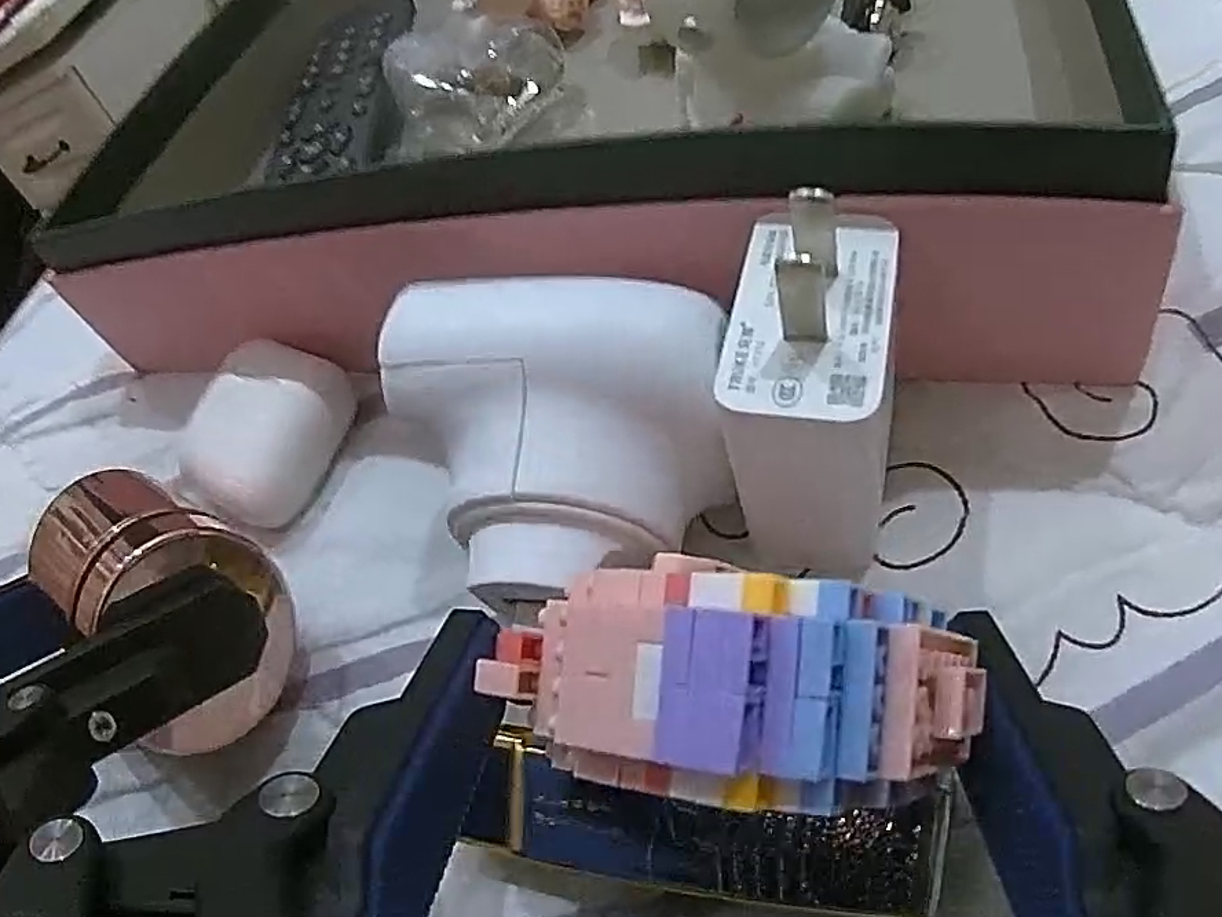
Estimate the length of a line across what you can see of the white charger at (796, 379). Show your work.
Physical size ≈ 2.4 cm
Endpoints: (716, 373), (892, 388)
Size in pixels = √((892 − 716)² + (388 − 373)²) = 177 px
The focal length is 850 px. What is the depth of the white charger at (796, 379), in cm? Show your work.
Distance = focal length × physical size / size in pixels = 850 × 2.4 / 177 = 11.5 cm
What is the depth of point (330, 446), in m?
0.184
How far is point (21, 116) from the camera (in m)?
0.759
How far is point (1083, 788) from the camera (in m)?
0.075
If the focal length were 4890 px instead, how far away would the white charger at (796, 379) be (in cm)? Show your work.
Distance = focal length × physical size / size in pixels = 4890 × 2.4 / 177 = 66.3 cm
